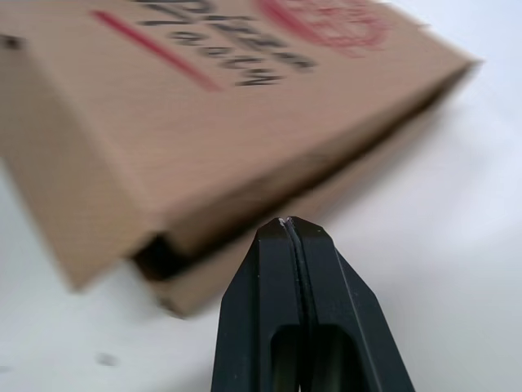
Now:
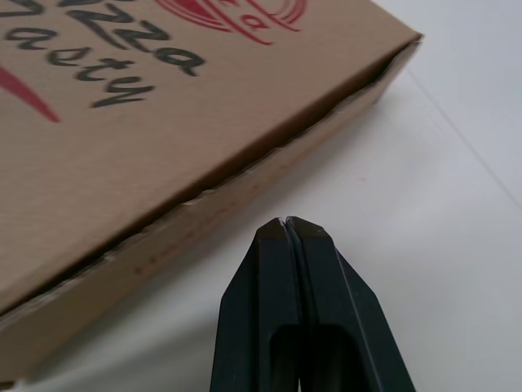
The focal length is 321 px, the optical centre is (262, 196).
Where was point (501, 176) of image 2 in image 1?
out of view
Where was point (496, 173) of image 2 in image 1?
out of view
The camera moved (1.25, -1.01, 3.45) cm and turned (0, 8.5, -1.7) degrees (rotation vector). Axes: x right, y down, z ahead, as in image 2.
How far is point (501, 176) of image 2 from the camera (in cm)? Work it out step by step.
Same point in image 1: out of view, so can't triangulate
Depth ≈ 17.3 cm
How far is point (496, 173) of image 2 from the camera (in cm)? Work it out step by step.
Same point in image 1: out of view, so can't triangulate
Depth ≈ 17.3 cm
